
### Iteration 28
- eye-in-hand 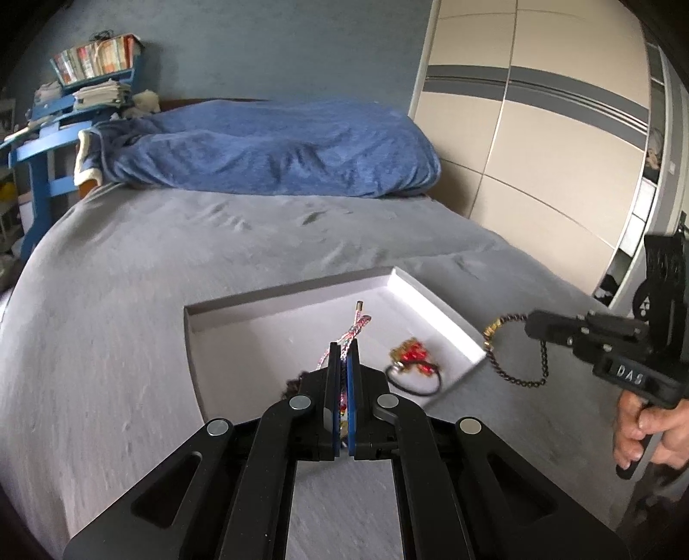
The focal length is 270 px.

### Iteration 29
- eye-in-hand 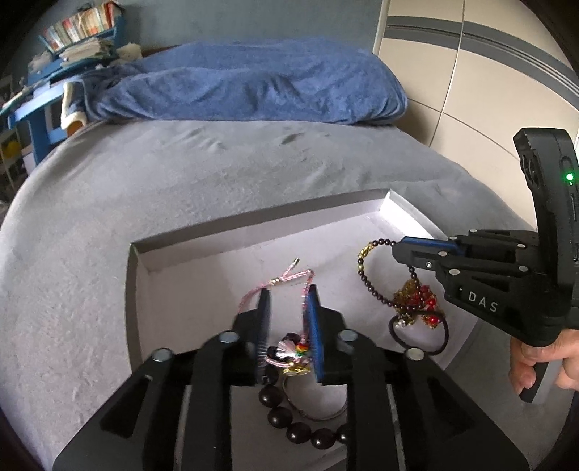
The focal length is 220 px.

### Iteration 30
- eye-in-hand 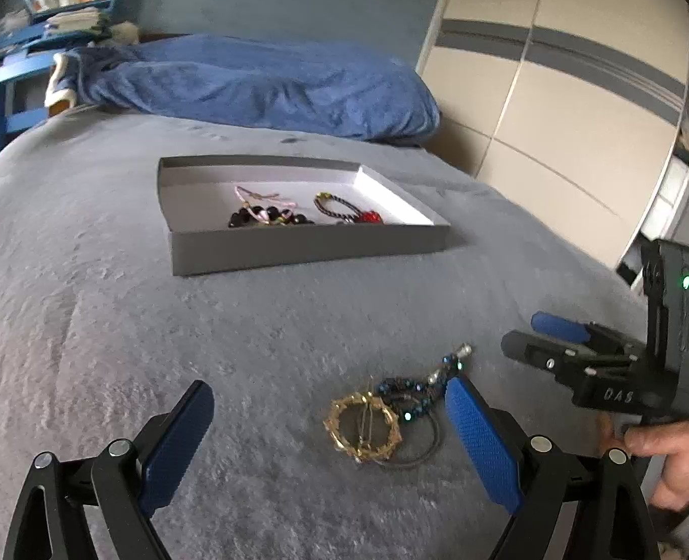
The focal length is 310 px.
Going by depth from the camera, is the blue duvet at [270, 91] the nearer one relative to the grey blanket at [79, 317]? no
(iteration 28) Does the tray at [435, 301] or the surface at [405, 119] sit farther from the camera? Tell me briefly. The surface at [405, 119], by depth.
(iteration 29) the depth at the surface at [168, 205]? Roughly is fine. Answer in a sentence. That's 10 inches.
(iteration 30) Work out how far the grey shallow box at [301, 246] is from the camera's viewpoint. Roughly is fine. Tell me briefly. Estimated at 10 inches.
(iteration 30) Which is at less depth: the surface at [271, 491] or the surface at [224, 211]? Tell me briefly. The surface at [271, 491], it seems.
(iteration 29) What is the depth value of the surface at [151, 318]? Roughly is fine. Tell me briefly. Close to 5 inches.
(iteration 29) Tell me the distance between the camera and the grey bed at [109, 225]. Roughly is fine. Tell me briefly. Estimated at 8 inches.
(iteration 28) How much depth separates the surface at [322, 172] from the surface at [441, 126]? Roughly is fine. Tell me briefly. Looks like 26 inches.
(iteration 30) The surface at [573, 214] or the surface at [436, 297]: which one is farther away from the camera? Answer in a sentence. That's the surface at [573, 214].
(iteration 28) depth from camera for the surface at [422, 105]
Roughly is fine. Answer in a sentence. The camera is 65 inches from the surface at [422, 105].
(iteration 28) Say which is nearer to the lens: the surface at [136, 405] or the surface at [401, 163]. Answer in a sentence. The closer one is the surface at [136, 405].
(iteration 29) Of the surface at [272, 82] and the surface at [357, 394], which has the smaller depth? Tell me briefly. the surface at [357, 394]
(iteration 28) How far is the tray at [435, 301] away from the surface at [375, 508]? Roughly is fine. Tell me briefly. Around 10 inches, point to point.
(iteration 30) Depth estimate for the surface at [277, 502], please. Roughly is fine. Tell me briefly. 4 inches, roughly.
